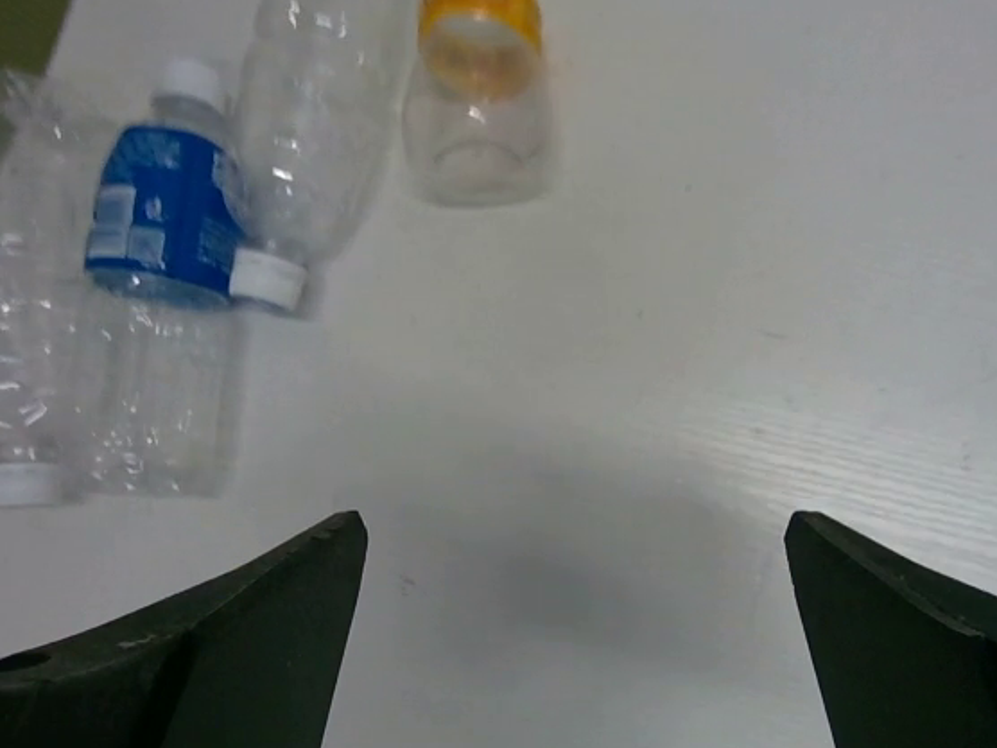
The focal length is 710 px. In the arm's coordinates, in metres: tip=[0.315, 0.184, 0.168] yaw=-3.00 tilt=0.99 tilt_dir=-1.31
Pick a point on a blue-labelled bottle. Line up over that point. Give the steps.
Blue-labelled bottle: pixel (165, 212)
Where the gripper would land: (648, 522)
Error right in the image ≈ -0.208 m
Error up in the image ≈ 0.139 m
Image right, in the arm's axes = (cos(yaw), sin(yaw)) = (cos(-3.00), sin(-3.00)) = (-0.990, -0.141)
Image up, in the arm's axes = (-sin(yaw), cos(yaw)) = (0.141, -0.990)
Move = error right * image right + error up * image up = -0.208 * (-0.990, -0.141) + 0.139 * (0.141, -0.990) = (0.226, -0.108) m
Goal = tip + move = (0.315, 0.184) + (0.226, -0.108) = (0.541, 0.076) m
Length of the move = sqrt(0.226^2 + (-0.108)^2) = 0.250 m
Lined up before moving (within 0.02 m)? 0.250 >= 0.02, so no
